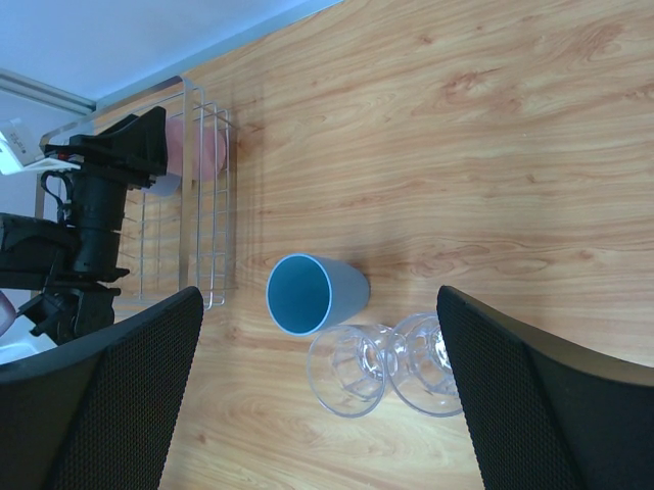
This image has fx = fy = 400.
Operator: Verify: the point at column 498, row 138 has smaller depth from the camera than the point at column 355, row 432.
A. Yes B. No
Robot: A. Yes
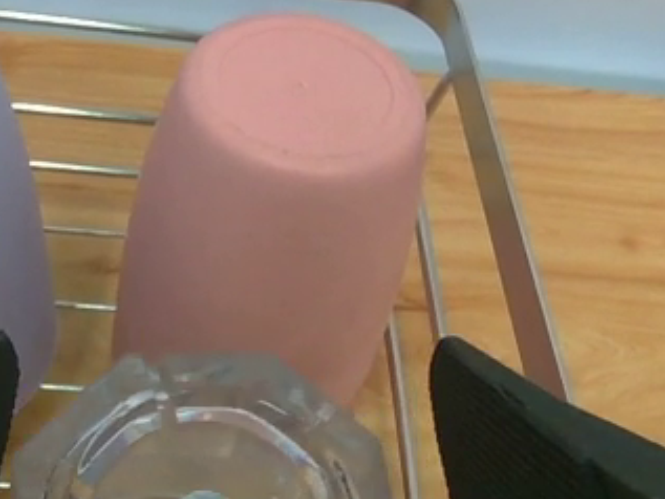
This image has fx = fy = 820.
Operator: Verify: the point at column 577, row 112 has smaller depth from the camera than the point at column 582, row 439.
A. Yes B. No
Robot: B. No
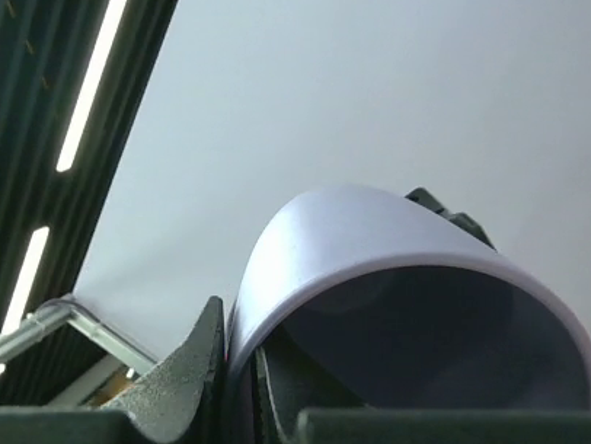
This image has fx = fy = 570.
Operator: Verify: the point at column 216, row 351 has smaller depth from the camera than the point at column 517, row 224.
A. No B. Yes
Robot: B. Yes
